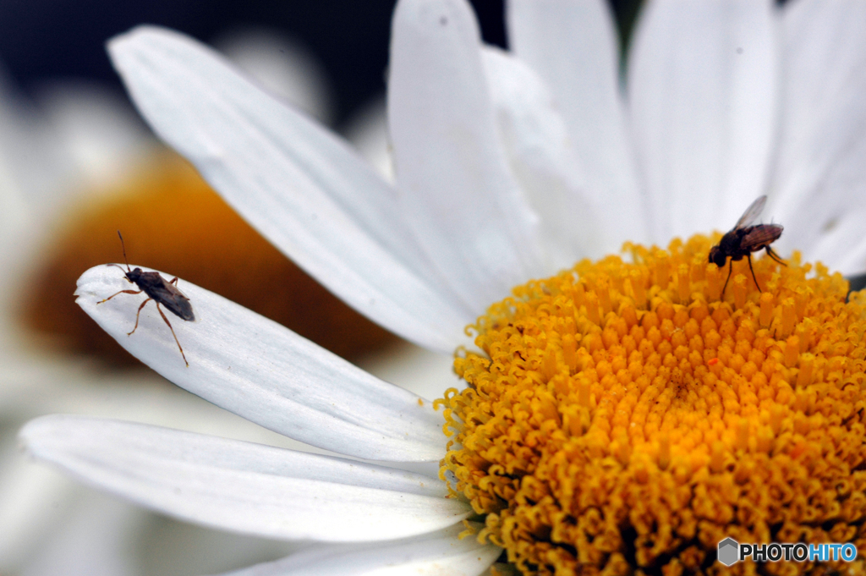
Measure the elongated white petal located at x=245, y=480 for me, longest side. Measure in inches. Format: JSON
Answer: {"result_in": 1.0}
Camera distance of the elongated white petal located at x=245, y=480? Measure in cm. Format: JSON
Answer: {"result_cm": 6.9}
